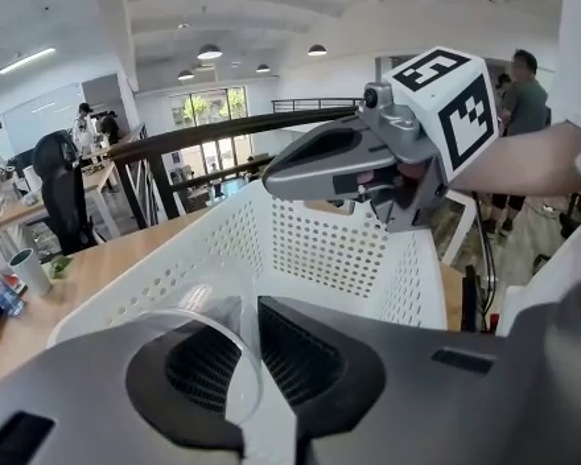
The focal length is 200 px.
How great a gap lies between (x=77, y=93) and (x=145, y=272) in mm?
5289

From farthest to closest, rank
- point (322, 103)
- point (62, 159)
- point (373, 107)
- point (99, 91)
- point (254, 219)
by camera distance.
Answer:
1. point (322, 103)
2. point (99, 91)
3. point (62, 159)
4. point (254, 219)
5. point (373, 107)

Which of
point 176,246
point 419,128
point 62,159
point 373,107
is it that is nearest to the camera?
point 419,128

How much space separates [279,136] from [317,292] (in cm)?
840.1

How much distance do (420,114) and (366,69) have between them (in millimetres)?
6485

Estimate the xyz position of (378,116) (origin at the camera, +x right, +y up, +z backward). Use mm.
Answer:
(77, 93, -148)

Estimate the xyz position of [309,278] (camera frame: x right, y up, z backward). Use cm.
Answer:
(4.0, -9.4, -41.7)

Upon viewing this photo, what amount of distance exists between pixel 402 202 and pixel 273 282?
0.317m

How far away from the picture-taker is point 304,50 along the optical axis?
4930 millimetres

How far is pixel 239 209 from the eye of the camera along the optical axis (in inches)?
11.98

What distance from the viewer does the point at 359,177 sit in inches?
5.83

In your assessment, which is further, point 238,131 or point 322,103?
point 322,103

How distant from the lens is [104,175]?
1131 mm

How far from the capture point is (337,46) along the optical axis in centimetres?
436.3

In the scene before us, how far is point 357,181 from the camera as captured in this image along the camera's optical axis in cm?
15.0

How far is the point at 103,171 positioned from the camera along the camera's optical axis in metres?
1.197

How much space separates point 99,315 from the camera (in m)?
0.132

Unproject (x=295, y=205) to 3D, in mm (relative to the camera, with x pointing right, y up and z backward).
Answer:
(8, 45, -333)

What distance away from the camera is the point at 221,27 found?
3.124 m

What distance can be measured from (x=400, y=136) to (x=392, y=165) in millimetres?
24

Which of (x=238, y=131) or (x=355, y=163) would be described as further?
(x=238, y=131)

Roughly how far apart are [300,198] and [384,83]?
0.124m

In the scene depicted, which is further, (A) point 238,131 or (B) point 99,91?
(B) point 99,91
